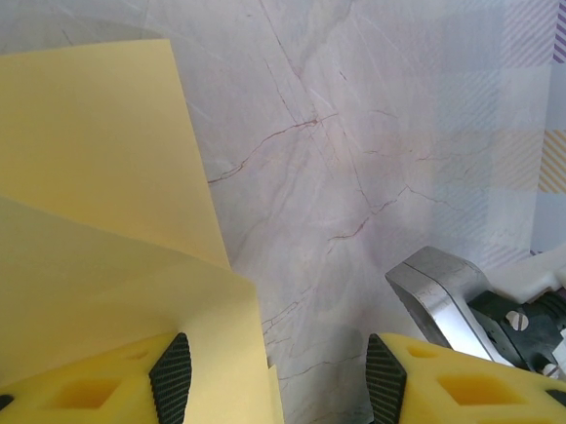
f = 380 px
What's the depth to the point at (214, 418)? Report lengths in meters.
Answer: 0.108 m
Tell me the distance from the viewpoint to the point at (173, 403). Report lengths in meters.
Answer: 0.080 m
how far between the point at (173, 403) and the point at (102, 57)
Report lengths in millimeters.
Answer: 73 mm
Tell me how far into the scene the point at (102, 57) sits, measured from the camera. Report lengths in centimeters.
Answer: 7.5 cm
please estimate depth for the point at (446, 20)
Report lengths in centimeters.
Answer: 20.4 cm
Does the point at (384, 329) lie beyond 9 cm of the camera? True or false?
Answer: true
